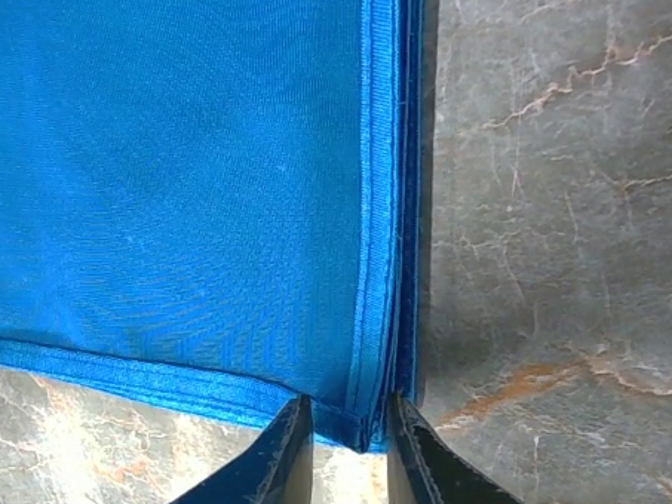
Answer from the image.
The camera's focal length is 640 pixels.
Which way should the end effector shift to line up with the cloth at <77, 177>, left or right?
=> Left.
fingertips to the cloth, forward component along the gripper's pointing direction only?
=> 0.056 m.
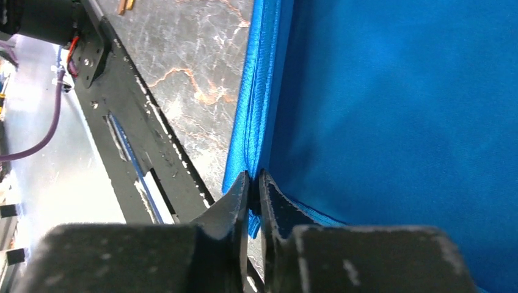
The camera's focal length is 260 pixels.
Which way should the end effector shift to line up with the blue cloth at <383, 143>, left or right?
=> Right.
fingertips to the blue cloth at <383, 143>, forward component along the gripper's pointing direction only?
=> 0.005 m.
